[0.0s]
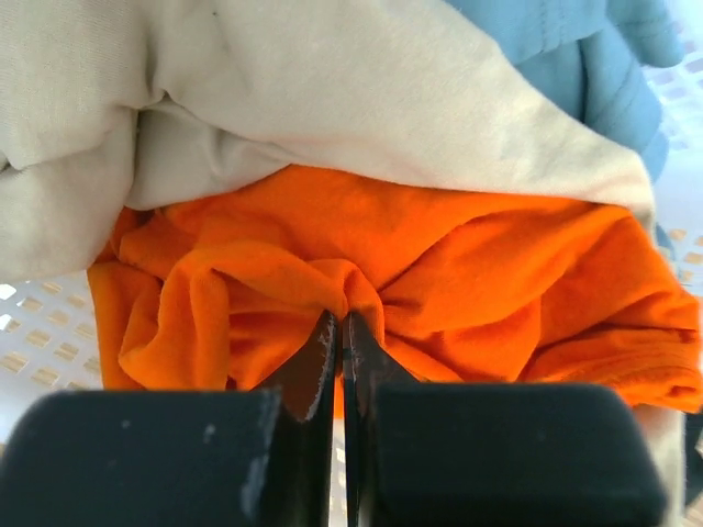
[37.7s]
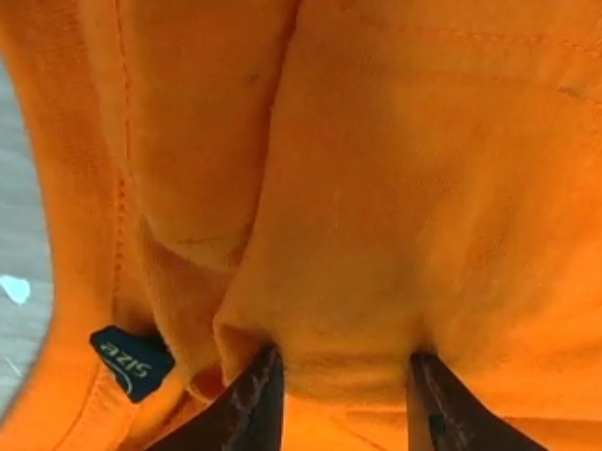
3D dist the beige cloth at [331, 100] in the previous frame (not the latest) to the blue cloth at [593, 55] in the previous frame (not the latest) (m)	0.095
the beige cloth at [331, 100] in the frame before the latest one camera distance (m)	0.127
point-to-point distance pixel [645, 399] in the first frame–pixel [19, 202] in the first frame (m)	0.207
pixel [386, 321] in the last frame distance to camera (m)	0.141
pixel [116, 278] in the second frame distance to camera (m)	0.140
